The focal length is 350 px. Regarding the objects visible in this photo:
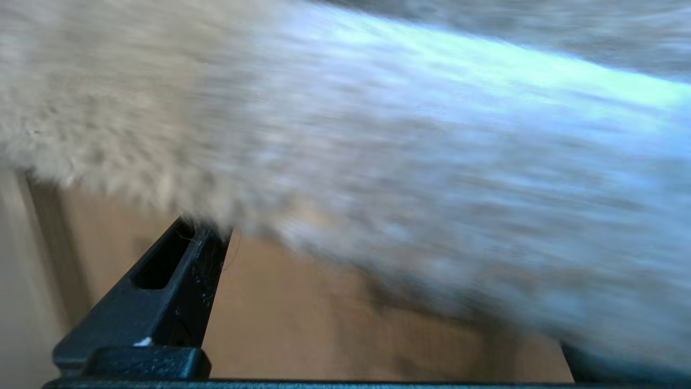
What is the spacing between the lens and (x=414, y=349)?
0.241 metres

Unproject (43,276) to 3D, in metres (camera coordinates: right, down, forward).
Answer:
(-0.565, 0.149, 0.641)

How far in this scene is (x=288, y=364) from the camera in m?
0.341

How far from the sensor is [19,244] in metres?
0.621

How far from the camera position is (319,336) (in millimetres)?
303

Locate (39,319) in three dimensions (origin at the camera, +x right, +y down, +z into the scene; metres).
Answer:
(-0.576, 0.229, 0.644)

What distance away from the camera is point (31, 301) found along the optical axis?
2.084 ft

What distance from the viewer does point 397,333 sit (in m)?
0.247

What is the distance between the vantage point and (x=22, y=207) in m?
0.621

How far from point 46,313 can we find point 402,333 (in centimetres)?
74.0

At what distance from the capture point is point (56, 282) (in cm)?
65.3

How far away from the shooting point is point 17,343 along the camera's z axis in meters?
0.626

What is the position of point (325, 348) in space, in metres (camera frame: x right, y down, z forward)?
(-0.019, 0.132, 0.302)

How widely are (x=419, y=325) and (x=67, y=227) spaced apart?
0.724 metres

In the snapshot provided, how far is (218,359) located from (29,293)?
0.468 meters
